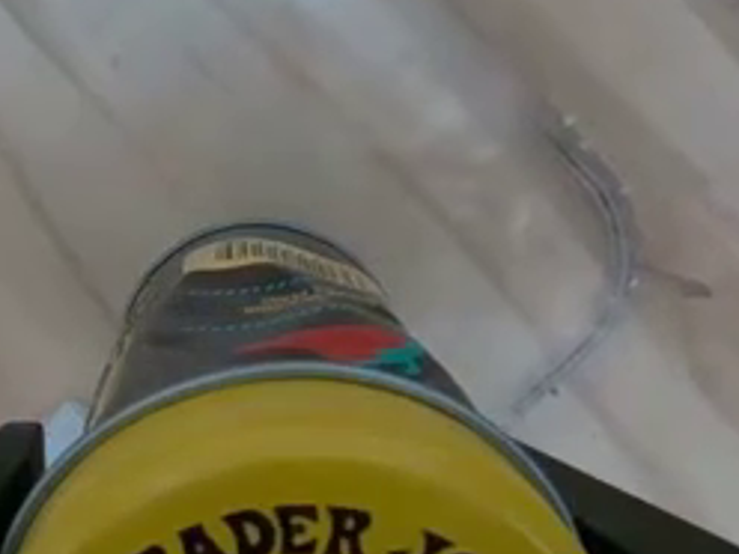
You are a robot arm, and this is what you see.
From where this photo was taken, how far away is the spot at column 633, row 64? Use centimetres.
~18.8cm.

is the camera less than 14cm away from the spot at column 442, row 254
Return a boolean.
False

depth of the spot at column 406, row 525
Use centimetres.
~6.7cm.

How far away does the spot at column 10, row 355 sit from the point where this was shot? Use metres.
~0.181m.

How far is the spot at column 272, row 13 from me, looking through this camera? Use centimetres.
~17.6cm.

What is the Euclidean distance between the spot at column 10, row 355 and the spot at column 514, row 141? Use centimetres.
~10.4cm.

